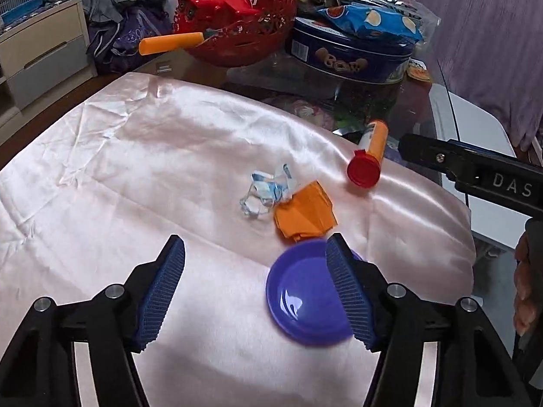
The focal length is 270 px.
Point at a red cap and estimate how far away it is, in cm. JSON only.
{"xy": [366, 163], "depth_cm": 21.6}
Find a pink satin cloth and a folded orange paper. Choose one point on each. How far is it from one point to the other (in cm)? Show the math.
Pink satin cloth: at (105, 204), depth ≈ 21.5 cm
Folded orange paper: at (304, 214), depth ≈ 20.2 cm
Gap in the image plane ≈ 17.5 cm
Depth gap = 21.5 - 20.2 = 1.3 cm
Total distance = √(gap in the image plane² + depth gap²) = √(17.5² + 1.3²) = 17.5 cm
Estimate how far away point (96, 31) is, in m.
1.051
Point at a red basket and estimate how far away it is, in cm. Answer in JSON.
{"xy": [243, 22], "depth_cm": 30.6}
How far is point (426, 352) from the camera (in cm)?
13.5
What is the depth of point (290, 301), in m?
0.167
